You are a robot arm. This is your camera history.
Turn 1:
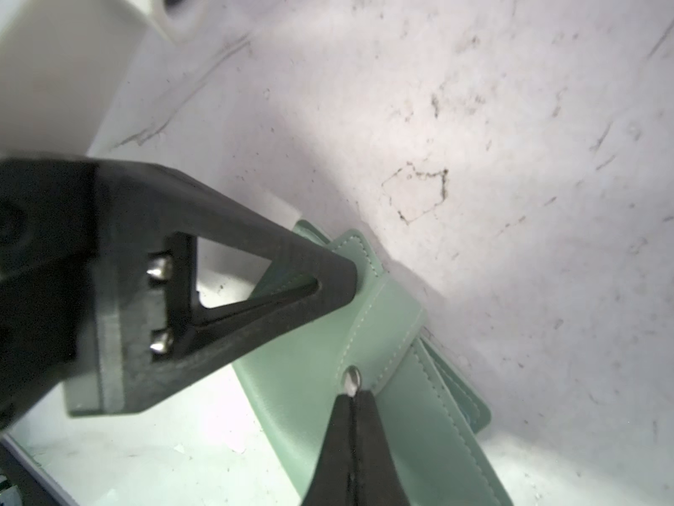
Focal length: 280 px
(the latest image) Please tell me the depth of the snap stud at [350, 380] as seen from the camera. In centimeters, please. 10.7 cm
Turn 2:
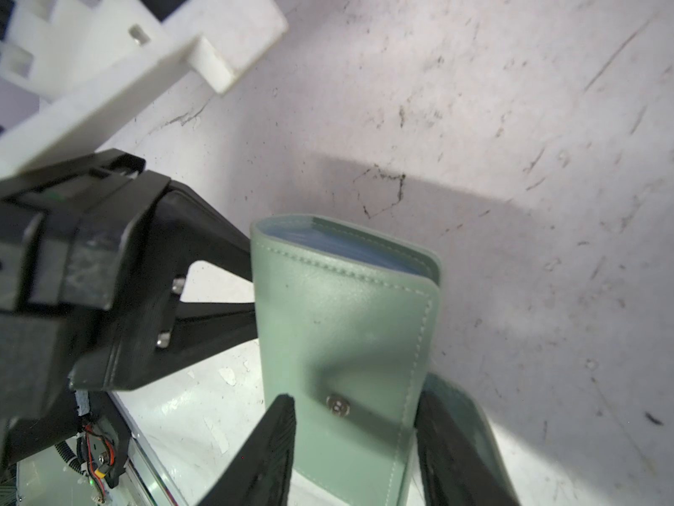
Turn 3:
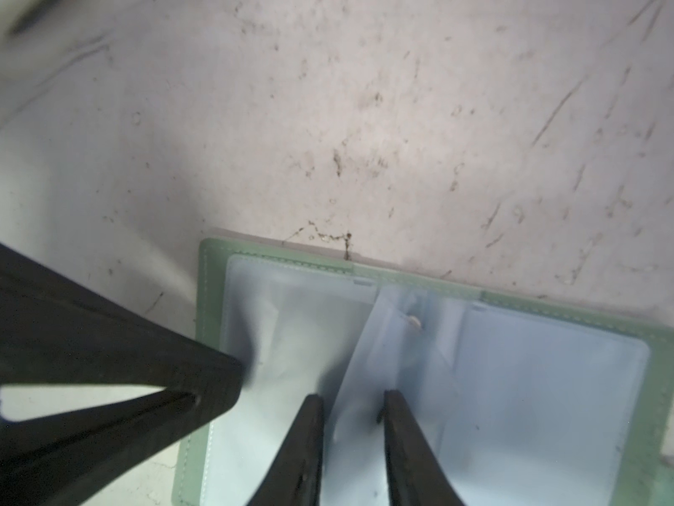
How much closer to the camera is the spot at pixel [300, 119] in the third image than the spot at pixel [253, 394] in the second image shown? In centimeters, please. 8.7 cm
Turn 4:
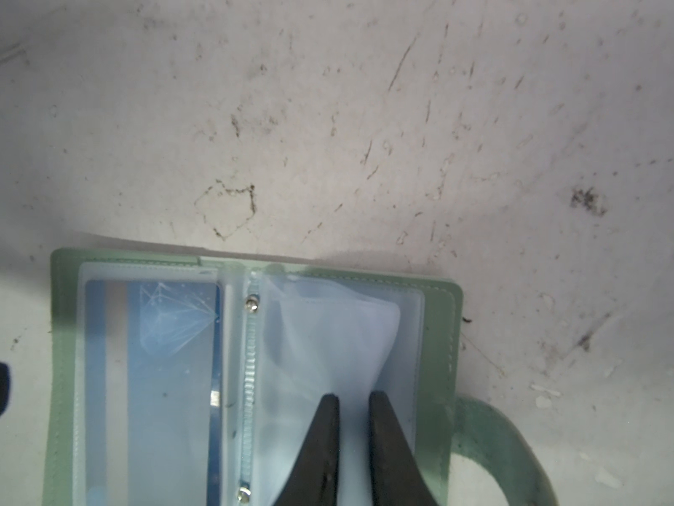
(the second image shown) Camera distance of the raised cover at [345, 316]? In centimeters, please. 8.9 cm
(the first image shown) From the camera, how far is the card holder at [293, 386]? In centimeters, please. 11.8 cm
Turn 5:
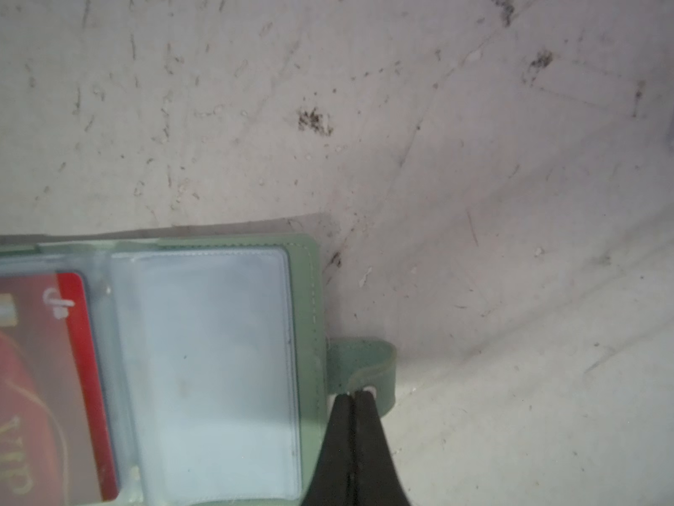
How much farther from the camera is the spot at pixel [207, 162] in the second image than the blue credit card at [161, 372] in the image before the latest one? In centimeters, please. 7.5 cm
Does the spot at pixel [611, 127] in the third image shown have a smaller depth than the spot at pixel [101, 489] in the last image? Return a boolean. true
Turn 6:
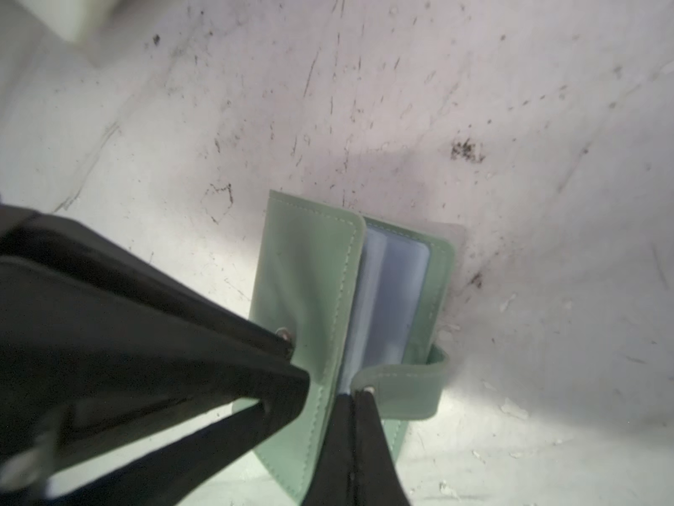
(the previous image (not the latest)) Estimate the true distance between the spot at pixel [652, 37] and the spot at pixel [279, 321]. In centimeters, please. 17.8 cm
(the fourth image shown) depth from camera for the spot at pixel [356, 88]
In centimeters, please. 10.7 cm
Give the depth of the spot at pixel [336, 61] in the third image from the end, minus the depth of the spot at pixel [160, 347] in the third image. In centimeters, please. 2.3 cm
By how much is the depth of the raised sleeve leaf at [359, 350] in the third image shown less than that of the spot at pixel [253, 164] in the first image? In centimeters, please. 4.0 cm
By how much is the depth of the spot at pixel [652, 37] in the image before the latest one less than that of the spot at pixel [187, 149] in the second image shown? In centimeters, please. 10.6 cm
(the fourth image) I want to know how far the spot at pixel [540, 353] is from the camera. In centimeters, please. 10.4 cm
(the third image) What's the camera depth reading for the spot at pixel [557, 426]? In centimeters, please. 9.1 cm
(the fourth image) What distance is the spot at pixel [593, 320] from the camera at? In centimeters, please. 10.1 cm
